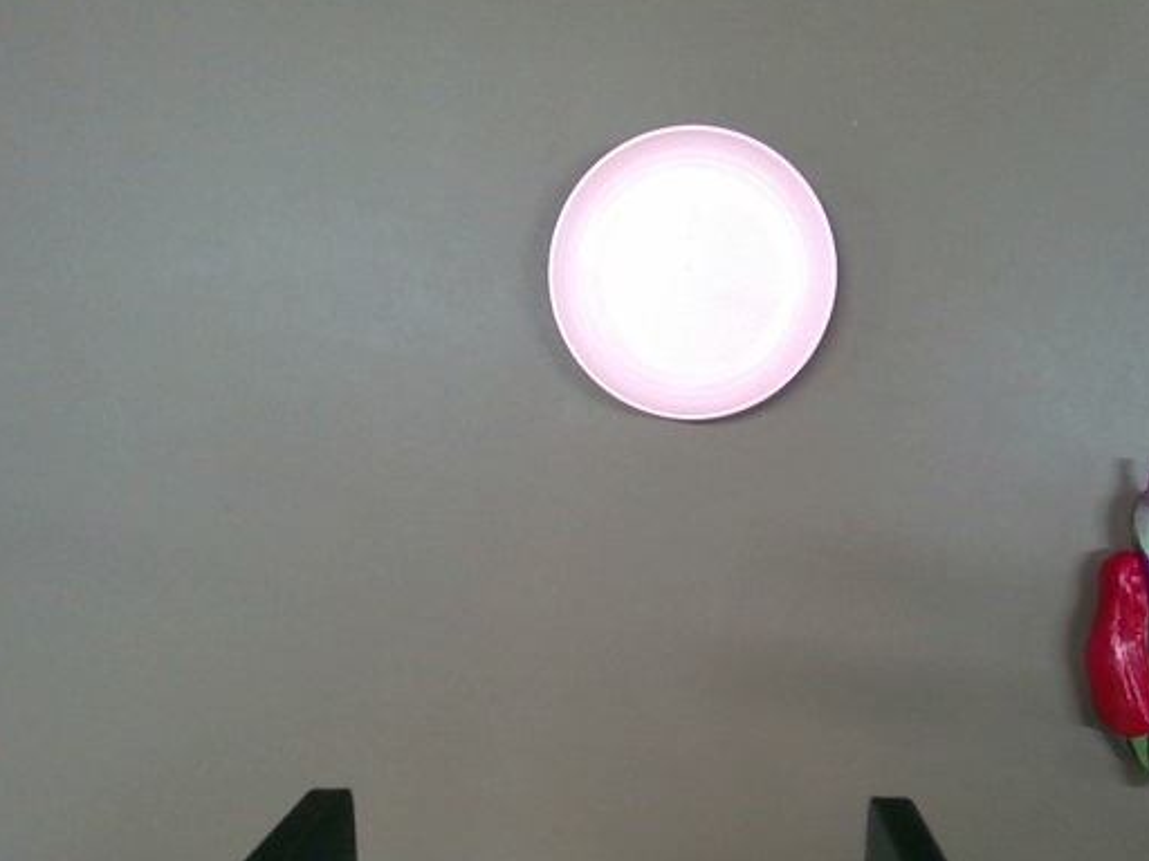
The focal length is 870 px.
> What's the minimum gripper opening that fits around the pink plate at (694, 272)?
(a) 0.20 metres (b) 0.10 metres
(a) 0.20 metres
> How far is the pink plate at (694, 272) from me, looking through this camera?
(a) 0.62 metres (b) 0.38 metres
(a) 0.62 metres
